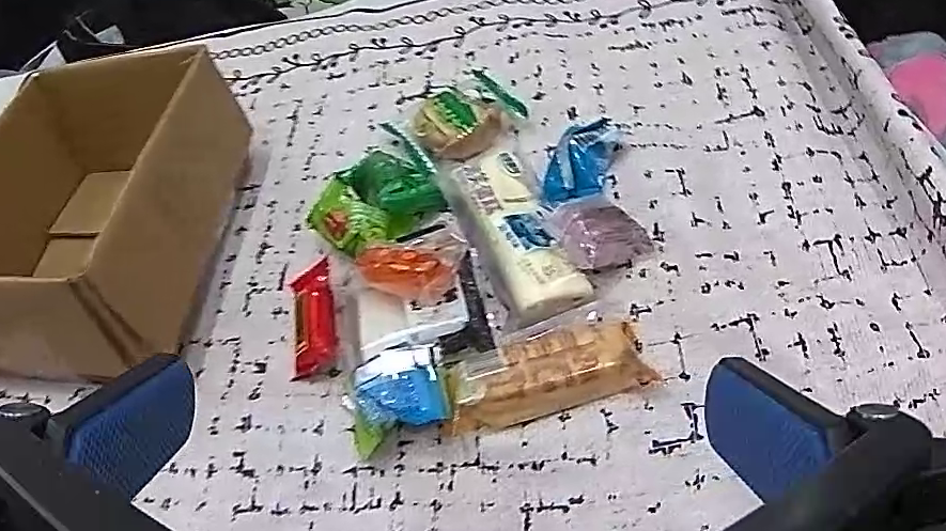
**Question:** Horizontal position check: is the long white bar at <518, 243> right or left of the red bar at <313, 315> in the image?
**Answer:** right

**Question:** From the viewpoint of the camera, is the biscuit pack to the right or left of the blue-green packet?
**Answer:** right

**Question:** Determine whether the biscuit pack is down or up from the long white bar at <518, 243> in the image.
**Answer:** down

**Question:** To reach the blue-green packet in this image, which way should the long white bar at <518, 243> go vertically?
**Answer:** down

